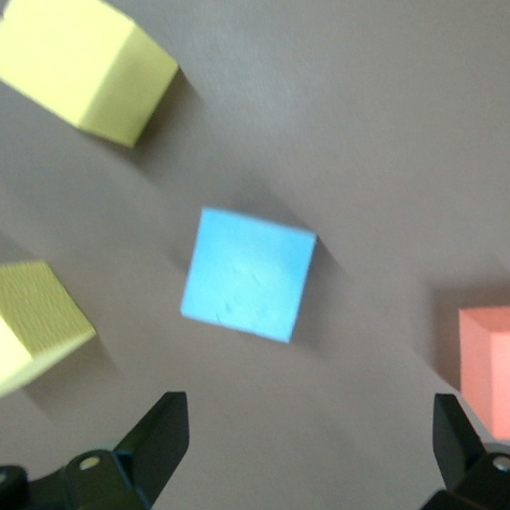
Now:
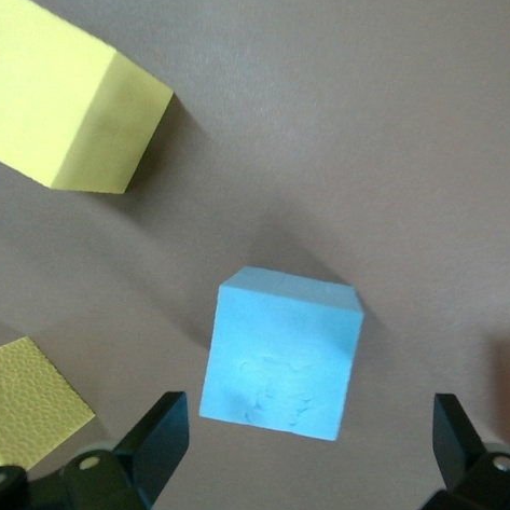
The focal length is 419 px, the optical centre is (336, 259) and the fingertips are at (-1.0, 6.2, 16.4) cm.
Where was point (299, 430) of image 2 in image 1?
[259, 331]
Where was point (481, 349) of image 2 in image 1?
[422, 293]
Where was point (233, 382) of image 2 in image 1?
[208, 286]
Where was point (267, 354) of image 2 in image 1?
[237, 266]
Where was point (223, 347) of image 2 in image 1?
[202, 257]
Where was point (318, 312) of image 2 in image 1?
[279, 235]
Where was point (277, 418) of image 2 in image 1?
[242, 320]
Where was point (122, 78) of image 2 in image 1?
[138, 46]
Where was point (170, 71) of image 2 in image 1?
[177, 48]
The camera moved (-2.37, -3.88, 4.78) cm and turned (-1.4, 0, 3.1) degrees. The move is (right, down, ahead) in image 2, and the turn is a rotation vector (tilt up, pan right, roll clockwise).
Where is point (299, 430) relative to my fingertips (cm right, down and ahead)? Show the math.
Same point in image 1: (259, 331)
Lens distortion: small
With the camera's turn undone = (259, 331) rotated by (1.4, 0, -3.1) degrees = (263, 325)
Shift in y = 325 − 430 = -105 px
Pixels from centre = 325 − 259 = 66 px
Depth = (focal length × move down − pixels from centre × move ahead) ÷ shift = (419 × (-3.88) − 66 × 4.78) ÷ (-105) = (-1625.72 − 315.48) ÷ (-105) = -1941.2 ÷ (-105) = 18.5 cm
Right of the camera = (x − centre x) × depth ÷ focal length = (299 − 336) × 18.5 ÷ 419 = -1.6 cm
Down from the camera = (y − centre y) × depth ÷ focal length = (430 − 259) × 18.5 ÷ 419 = 7.6 cm
Offset = (right, down, depth) − fingertips = (-1.6, 7.6, 18.5) − (-1.0, 6.2, 16.4) = (-0.6, 1.4, 2.1) cm
Between the fingers? no
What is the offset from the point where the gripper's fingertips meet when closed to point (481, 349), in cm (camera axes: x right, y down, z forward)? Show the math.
Same point in image 1: (422, 293)
Lens distortion: small
With the camera's turn undone = (422, 293) rotated by (1.4, 0, -3.1) degrees = (423, 278)
Shift in y = 278 − 349 = -71 px
Pixels from centre = 278 − 259 = 19 px
Depth = (focal length × move down − pixels from centre × move ahead) ÷ shift = (419 × (-3.88) − 19 × 4.78) ÷ (-71) = (-1625.72 − 90.82) ÷ (-71) = -1716.54 ÷ (-71) = 24.2 cm
Right of the camera = (x − centre x) × depth ÷ focal length = (481 − 336) × 24.2 ÷ 419 = 8.4 cm
Down from the camera = (y − centre y) × depth ÷ focal length = (349 − 259) × 24.2 ÷ 419 = 5.2 cm
Offset = (right, down, depth) − fingertips = (8.4, 5.2, 24.2) − (-1.0, 6.2, 16.4) = (9.4, -1.0, 7.8) cm
Between the fingers? no
